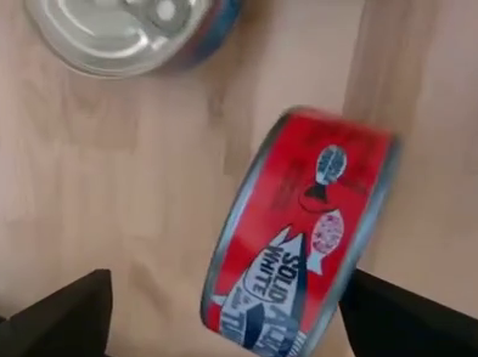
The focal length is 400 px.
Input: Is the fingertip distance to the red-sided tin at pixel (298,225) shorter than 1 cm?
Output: No.
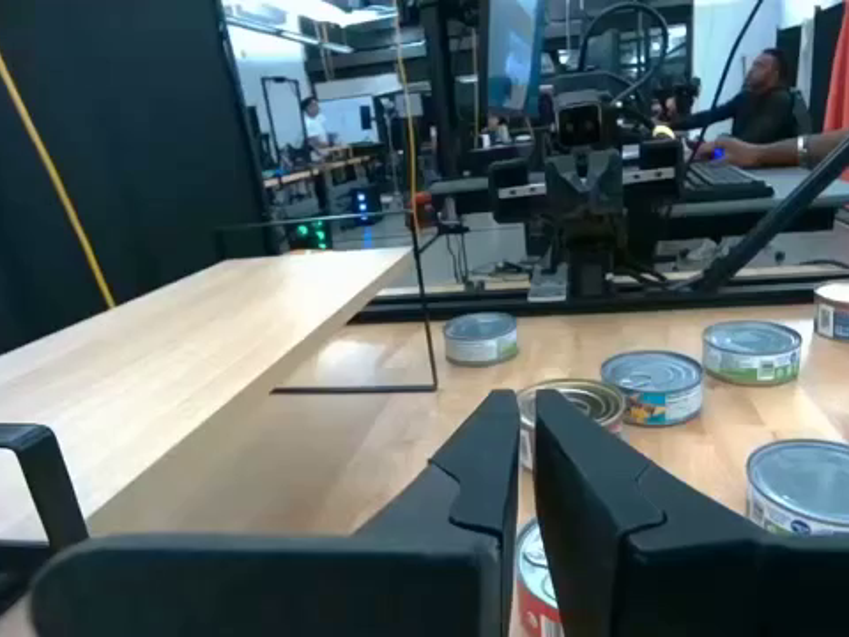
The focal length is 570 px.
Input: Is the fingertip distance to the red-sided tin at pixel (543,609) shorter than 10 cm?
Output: No.
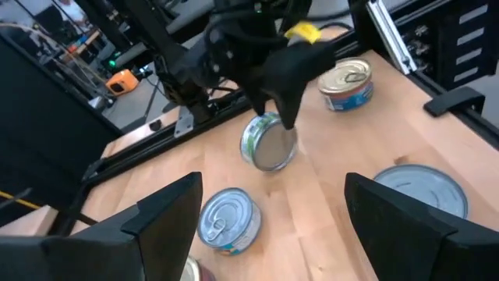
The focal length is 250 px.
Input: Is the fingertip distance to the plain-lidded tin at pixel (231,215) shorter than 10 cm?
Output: No.
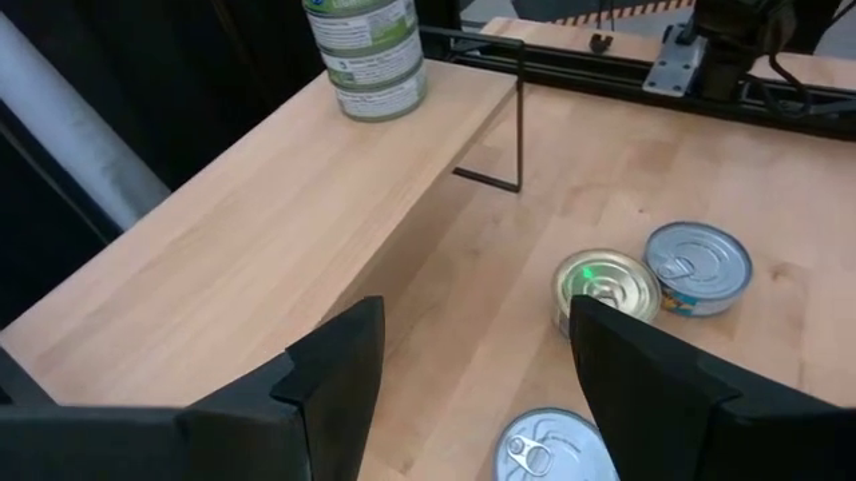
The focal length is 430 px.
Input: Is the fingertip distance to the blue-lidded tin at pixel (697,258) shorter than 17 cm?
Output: No.
